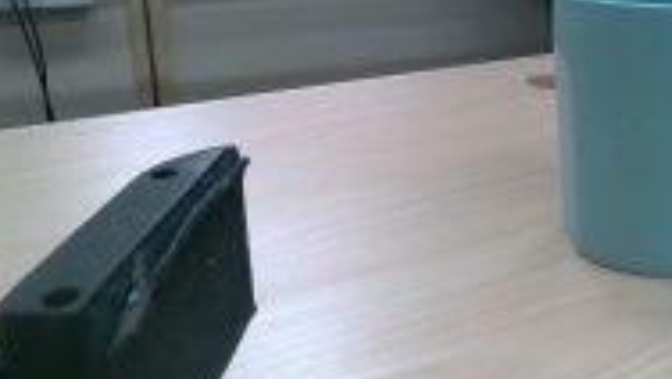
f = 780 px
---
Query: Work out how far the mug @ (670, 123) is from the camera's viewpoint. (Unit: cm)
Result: about 24.4 cm
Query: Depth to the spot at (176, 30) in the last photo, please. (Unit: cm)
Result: about 147.2 cm
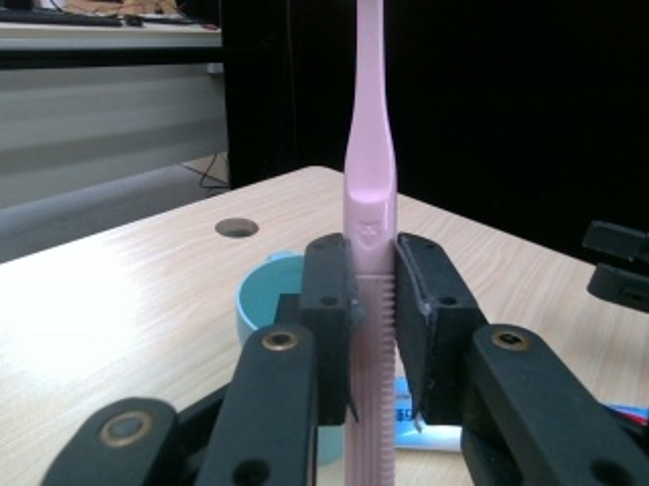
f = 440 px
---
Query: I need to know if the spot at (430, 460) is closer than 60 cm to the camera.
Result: yep
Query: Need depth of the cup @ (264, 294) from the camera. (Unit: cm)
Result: about 26.3 cm
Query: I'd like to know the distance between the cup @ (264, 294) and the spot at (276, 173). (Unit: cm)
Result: about 125.5 cm
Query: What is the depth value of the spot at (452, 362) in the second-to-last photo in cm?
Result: about 23.6 cm
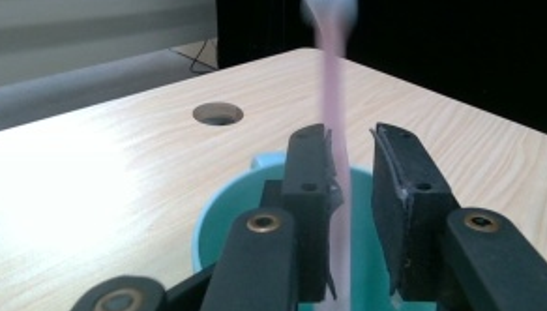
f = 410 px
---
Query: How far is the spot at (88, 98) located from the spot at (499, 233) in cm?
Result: about 174.9 cm
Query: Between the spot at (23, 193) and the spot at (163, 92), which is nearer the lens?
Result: the spot at (23, 193)
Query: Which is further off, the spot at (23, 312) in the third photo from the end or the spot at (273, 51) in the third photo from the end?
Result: the spot at (273, 51) in the third photo from the end
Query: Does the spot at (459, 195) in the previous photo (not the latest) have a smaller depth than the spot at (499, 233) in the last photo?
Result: nope
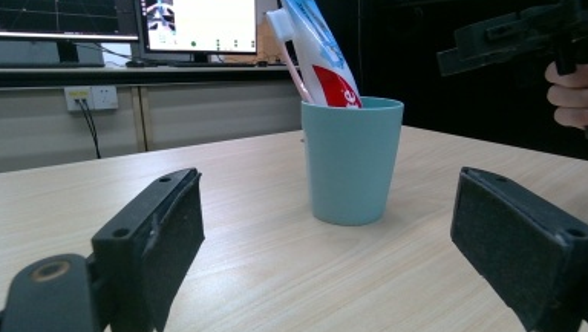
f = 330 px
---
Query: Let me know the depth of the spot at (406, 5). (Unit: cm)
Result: about 131.8 cm
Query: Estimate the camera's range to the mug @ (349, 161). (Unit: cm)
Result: about 26.0 cm
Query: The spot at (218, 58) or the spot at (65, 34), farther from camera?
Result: the spot at (218, 58)
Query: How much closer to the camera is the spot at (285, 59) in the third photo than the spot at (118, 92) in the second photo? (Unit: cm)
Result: 83.6 cm
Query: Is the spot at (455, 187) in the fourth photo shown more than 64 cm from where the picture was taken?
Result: nope
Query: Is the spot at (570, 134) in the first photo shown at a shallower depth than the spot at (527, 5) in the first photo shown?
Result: yep
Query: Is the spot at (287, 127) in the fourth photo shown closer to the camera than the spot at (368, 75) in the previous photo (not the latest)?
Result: nope
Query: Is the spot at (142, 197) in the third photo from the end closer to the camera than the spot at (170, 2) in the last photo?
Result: nope
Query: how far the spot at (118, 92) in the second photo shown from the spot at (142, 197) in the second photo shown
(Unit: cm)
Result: about 56.2 cm
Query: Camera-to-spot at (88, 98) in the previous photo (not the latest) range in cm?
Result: about 162.9 cm
